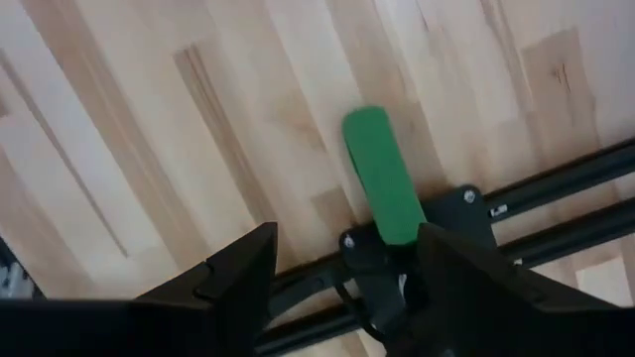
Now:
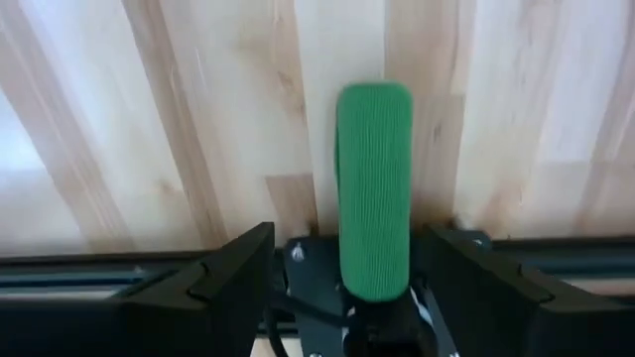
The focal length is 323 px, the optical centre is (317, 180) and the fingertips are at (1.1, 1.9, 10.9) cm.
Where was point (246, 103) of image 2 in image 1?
[285, 151]
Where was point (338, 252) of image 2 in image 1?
[376, 229]
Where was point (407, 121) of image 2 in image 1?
[388, 127]
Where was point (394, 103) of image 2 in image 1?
[375, 118]
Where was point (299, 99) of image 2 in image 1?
[317, 137]
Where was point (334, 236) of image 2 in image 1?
[371, 221]
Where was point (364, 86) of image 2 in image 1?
[354, 113]
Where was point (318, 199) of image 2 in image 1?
[351, 201]
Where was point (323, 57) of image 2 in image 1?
[323, 104]
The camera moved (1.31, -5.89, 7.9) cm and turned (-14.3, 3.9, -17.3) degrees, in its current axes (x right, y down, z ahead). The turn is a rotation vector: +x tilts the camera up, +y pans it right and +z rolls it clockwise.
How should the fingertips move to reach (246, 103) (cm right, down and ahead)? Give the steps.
Same point in image 1: (285, 151)
Lens distortion: small
Corrected for the turn = (285, 151) rotated by (14.3, -3.9, 17.3) degrees = (284, 54)
Parallax in y = 54 - 103 = -49 px
Pixels from centre = 54 - 180 = -126 px
Depth = (focal length * move down - pixels from centre * move ahead) / parallax = (323 * (-5.89) - (-126) * 7.9) / (-49) = (-1902.47 - (-995.4)) / (-49) = -907.07 / (-49) = 18.5 cm
Right of the camera = (x - centre x) * depth / focal length = (246 - 317) * 18.5 / 323 = -4.1 cm
Down from the camera = (y - centre y) * depth / focal length = (103 - 180) * 18.5 / 323 = -4.4 cm
Offset = (right, down, depth) - fingertips = (-4.1, -4.4, 18.5) - (1.1, 1.9, 10.9) = (-5.2, -6.3, 7.6) cm
Would the fingertips close on that exact spot? no
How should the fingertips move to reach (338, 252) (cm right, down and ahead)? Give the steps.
Same point in image 1: (376, 229)
Lens distortion: small
Corrected for the turn = (376, 229) rotated by (14.3, -3.9, 17.3) degrees = (348, 161)
Parallax in y = 161 - 252 = -91 px
Pixels from centre = 161 - 180 = -19 px
Depth = (focal length * move down - pixels from centre * move ahead) / parallax = (323 * (-5.89) - (-19) * 7.9) / (-91) = (-1902.47 - (-150.1)) / (-91) = -1752.37 / (-91) = 19.3 cm
Right of the camera = (x - centre x) * depth / focal length = (338 - 317) * 19.3 / 323 = 1.3 cm
Down from the camera = (y - centre y) * depth / focal length = (252 - 180) * 19.3 / 323 = 4.3 cm
Offset = (right, down, depth) - fingertips = (1.3, 4.3, 19.3) - (1.1, 1.9, 10.9) = (0.2, 2.4, 8.4) cm
Would the fingertips close on that exact spot? no
